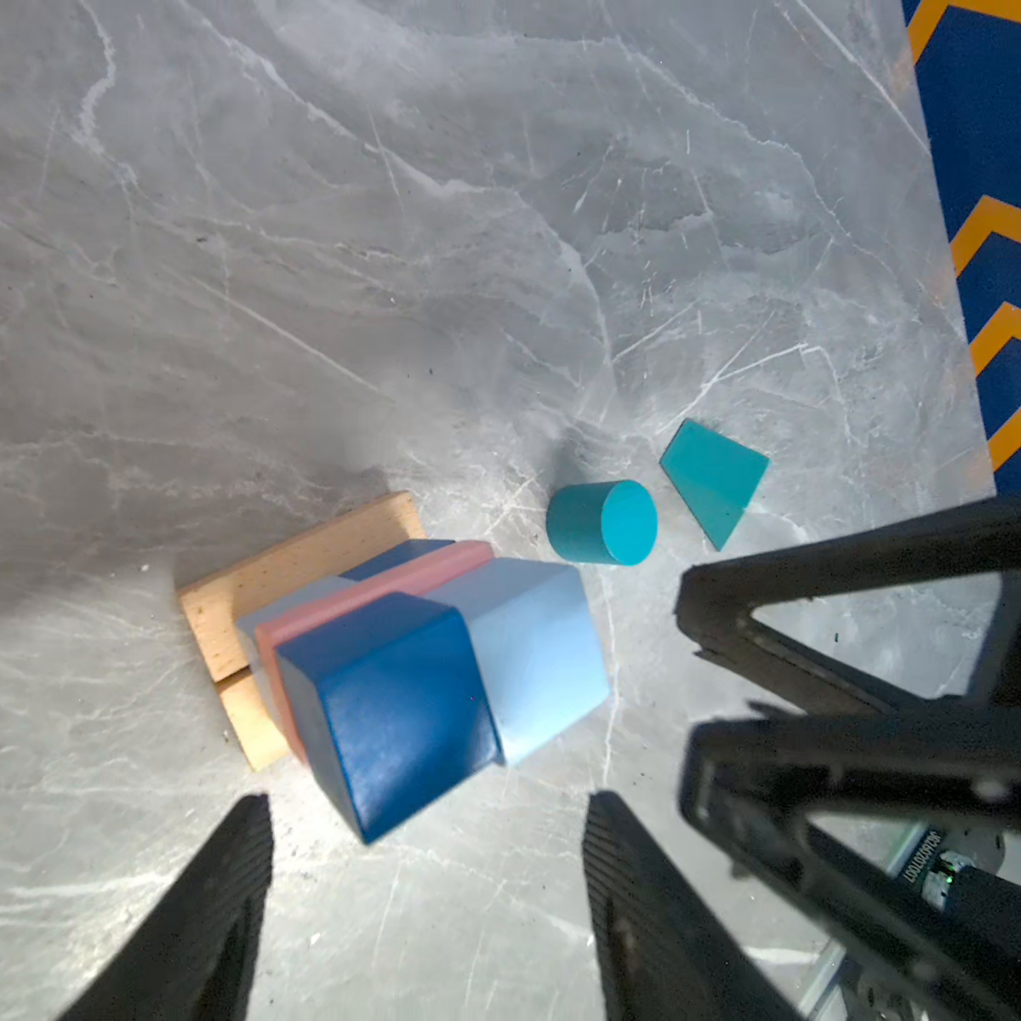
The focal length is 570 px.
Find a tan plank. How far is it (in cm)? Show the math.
Position in the image: (260, 738)
Opposite edges: (229, 678), (272, 762)
Size in the image = sqrt((272 - 229)**2 + (762 - 678)**2) = 94 px
Real size ~ 2.6 cm
Depth = focal length * real size / size in the image = 570 * 2.6 / 94 = 15.8 cm
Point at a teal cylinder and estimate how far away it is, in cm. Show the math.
Position in the image: (601, 516)
Opposite edges: (546, 522), (657, 522)
Size in the image = 657 - 546 = 111 px
Real size ~ 4.2 cm
Depth = focal length * real size / size in the image = 570 * 4.2 / 111 = 21.6 cm
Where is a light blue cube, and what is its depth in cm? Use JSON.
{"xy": [521, 601], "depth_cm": 11.4}
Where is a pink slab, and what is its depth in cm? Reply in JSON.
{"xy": [442, 565], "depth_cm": 14.1}
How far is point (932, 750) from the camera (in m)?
0.067
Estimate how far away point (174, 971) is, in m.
0.061
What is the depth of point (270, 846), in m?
0.094
